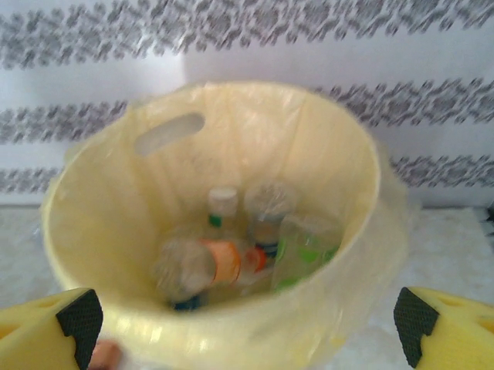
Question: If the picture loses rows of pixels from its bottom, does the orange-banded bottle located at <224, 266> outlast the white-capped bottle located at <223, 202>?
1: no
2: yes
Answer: 1

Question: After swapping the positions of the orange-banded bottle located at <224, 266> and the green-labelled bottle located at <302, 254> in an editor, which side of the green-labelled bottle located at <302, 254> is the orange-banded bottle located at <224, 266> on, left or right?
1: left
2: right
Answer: 2

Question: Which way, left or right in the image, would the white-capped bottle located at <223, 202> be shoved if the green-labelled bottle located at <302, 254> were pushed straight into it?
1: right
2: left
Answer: 2

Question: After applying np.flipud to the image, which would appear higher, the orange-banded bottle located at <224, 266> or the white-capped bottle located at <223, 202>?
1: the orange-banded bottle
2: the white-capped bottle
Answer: 1

